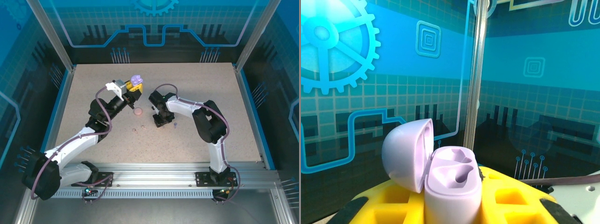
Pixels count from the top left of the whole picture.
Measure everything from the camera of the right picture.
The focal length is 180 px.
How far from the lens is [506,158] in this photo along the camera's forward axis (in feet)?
2.66

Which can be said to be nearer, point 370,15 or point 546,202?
point 546,202

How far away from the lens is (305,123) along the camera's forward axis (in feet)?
1.43

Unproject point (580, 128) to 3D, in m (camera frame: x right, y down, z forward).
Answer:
(0.444, 0.057, 0.614)

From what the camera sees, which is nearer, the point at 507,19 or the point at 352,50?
the point at 352,50

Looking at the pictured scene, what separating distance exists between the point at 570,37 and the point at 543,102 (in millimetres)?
240

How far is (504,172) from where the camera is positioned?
2.708 ft

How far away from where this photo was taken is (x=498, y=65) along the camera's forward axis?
799 millimetres

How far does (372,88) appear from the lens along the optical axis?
542 millimetres

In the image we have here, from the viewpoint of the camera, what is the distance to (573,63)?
24.06 inches

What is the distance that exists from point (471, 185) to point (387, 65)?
566mm

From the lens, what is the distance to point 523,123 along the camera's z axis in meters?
0.75

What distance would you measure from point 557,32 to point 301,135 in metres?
0.84

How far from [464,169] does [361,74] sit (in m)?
0.53

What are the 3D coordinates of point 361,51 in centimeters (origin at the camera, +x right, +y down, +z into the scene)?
(-24.7, -16.7, 50.1)

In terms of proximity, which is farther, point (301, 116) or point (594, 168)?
point (594, 168)

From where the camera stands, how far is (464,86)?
849 millimetres
